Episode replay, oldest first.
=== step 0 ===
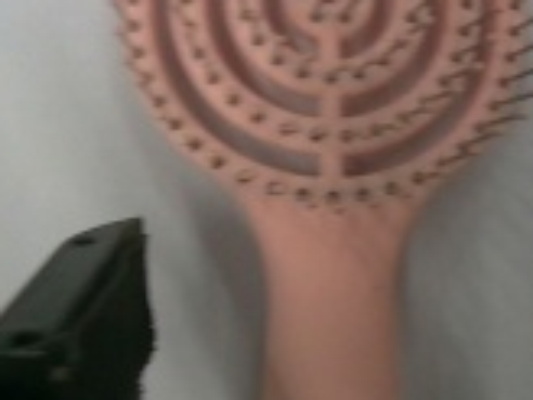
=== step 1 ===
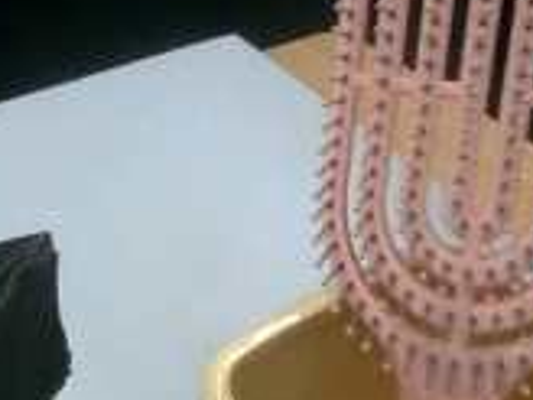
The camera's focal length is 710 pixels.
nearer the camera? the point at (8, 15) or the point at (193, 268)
The point at (193, 268).
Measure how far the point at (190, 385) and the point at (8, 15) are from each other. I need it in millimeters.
Roughly 309 millimeters.
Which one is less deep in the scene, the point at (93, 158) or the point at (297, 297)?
The point at (297, 297).
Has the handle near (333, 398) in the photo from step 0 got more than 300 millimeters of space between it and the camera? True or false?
False.
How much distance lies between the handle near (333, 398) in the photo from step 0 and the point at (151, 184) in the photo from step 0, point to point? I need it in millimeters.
Roughly 53 millimeters.
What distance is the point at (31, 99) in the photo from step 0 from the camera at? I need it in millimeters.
Roughly 135 millimeters.
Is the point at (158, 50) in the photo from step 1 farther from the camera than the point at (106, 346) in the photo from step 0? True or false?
True.
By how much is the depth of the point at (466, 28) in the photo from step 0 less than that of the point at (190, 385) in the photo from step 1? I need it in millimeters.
159 millimeters.
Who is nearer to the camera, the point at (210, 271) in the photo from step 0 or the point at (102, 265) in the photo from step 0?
The point at (102, 265) in the photo from step 0.
